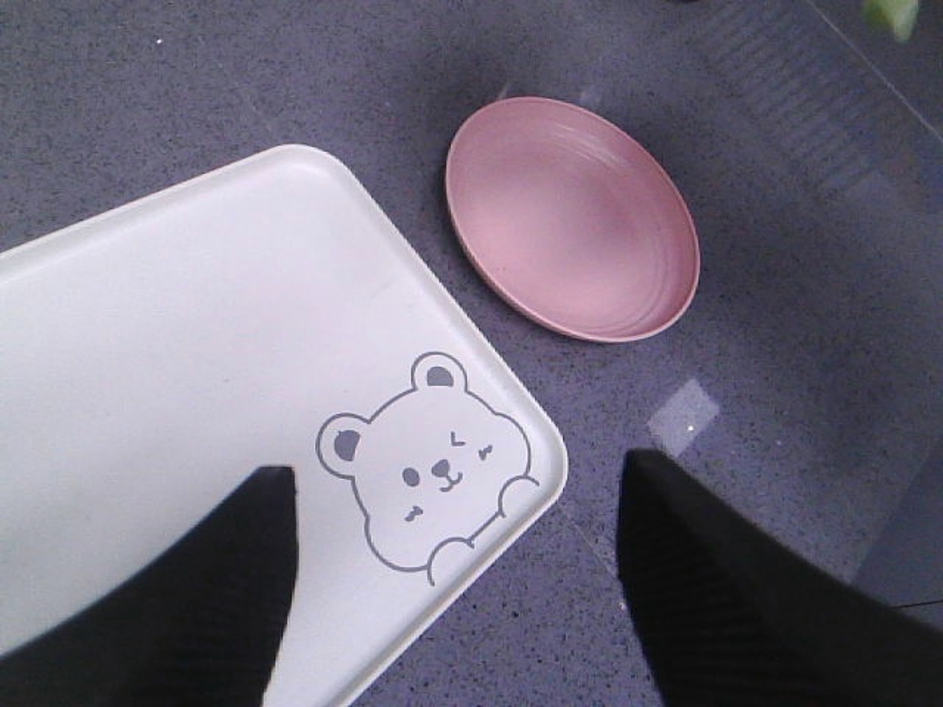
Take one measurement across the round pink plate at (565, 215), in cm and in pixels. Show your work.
Physical size ≈ 19.8 cm
Endpoints: (468, 118), (672, 322)
Size in pixels = √((672 − 468)² + (322 − 118)²) = 288 px
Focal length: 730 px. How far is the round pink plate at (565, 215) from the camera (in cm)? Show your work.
Distance from the camera = focal length × physical size / size in pixels = 730 × 19.8 / 288 = 50.2 cm
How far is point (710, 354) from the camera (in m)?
0.532
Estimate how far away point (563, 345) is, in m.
0.482
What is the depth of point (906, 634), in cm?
6.9
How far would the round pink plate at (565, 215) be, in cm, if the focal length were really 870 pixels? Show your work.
Distance from the camera = focal length × physical size / size in pixels = 870 × 19.8 / 288 = 59.8 cm
